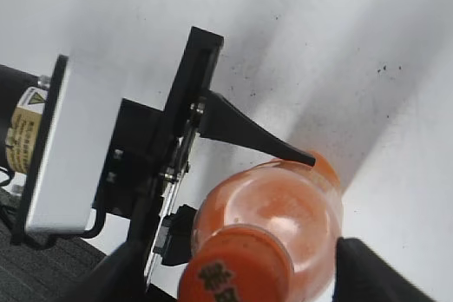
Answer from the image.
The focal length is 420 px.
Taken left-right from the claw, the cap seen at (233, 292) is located 2 mm left.
